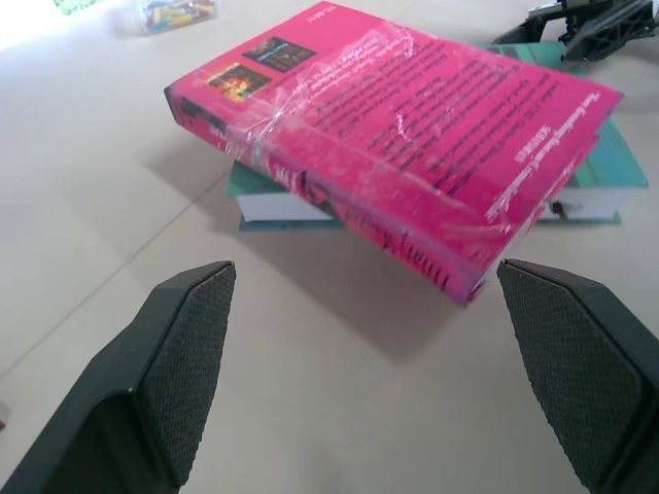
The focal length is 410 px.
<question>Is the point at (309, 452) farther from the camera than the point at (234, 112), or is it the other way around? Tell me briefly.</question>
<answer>The point at (234, 112) is the farther one.</answer>
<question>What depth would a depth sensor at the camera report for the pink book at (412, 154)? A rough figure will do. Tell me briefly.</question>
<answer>Looks like 202 millimetres.</answer>
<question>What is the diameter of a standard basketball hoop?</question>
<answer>A standard basketball hoop is about 46 cm (18 inches) in diameter.</answer>
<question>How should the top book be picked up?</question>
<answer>Grip it firmly across its spine and opposite edge, and keep it level so it doesn't slip or fall open.</answer>
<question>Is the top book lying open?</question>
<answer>No, the top book is closed.</answer>
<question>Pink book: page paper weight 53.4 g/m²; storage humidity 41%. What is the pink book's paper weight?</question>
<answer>The pink book's paper weight is 53.4 g/m².</answer>
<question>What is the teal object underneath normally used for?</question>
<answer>It is a book, so it is normally used for reading.</answer>
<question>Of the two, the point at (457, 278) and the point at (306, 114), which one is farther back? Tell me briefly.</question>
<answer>The point at (306, 114), by depth.</answer>
